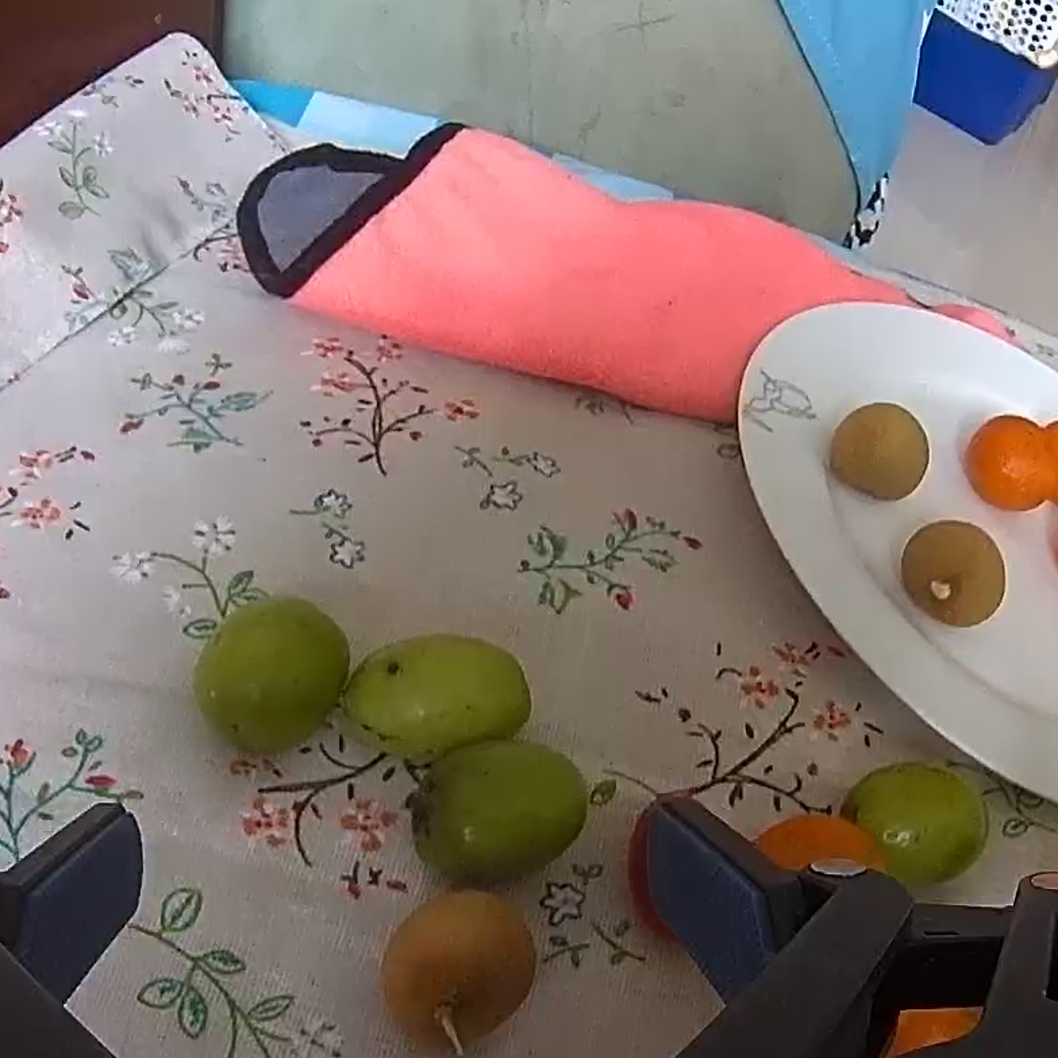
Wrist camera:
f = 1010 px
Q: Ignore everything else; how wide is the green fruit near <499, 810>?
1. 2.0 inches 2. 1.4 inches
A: 2
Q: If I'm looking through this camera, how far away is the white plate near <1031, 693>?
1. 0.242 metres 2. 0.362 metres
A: 1
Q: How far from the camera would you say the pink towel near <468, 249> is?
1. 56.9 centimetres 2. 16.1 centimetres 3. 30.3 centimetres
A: 3
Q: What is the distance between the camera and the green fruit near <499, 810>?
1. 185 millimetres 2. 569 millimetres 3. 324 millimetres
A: 1
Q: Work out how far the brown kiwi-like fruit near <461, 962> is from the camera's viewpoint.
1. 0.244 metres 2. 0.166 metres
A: 2
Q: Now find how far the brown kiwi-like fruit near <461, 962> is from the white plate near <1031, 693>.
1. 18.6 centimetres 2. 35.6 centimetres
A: 1
